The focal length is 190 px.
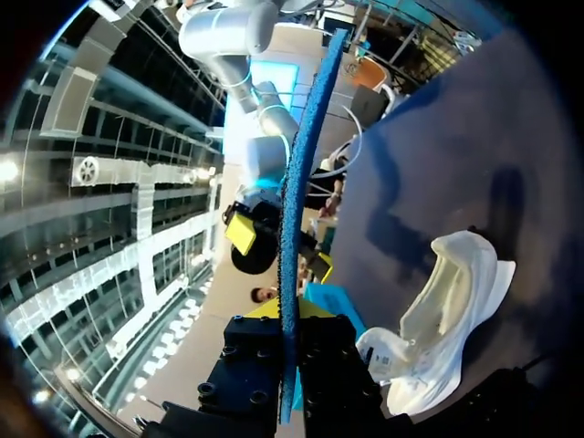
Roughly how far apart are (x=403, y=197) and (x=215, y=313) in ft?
7.817

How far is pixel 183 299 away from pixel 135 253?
2.746m

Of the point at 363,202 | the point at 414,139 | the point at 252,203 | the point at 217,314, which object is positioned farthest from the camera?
the point at 217,314

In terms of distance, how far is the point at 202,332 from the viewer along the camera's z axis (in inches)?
71.02

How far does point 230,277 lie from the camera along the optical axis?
8.136 ft

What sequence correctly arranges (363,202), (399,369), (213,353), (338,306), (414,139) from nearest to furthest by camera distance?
(399,369) < (414,139) < (338,306) < (363,202) < (213,353)

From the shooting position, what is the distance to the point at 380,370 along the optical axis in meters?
0.156

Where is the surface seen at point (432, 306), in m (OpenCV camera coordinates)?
(0.169, 0.098, 0.168)

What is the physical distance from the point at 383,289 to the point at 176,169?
19.629ft

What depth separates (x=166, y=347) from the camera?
371.7 centimetres

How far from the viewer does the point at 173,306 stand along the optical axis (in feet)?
16.951

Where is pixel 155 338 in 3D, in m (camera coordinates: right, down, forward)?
(-3.868, 3.312, 3.776)

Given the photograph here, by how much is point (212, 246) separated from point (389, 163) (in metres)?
7.638

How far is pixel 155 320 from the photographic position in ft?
14.058

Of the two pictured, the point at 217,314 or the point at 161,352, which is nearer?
the point at 217,314

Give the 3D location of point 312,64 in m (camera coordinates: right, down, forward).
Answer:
(0.261, -1.885, 1.701)

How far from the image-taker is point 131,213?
3698mm

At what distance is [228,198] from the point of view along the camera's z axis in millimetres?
2359

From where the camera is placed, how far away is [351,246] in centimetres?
70.1

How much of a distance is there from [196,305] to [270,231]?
22.548ft

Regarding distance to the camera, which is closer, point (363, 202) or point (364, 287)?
point (364, 287)

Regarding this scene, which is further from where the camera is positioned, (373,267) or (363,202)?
(363,202)

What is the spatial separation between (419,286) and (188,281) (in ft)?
24.382
